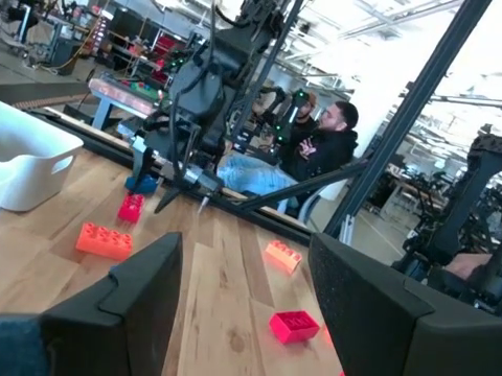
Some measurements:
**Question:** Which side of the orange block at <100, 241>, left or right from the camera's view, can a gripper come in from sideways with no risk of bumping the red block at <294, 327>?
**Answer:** left

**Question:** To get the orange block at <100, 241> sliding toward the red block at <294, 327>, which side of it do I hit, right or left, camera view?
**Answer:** left

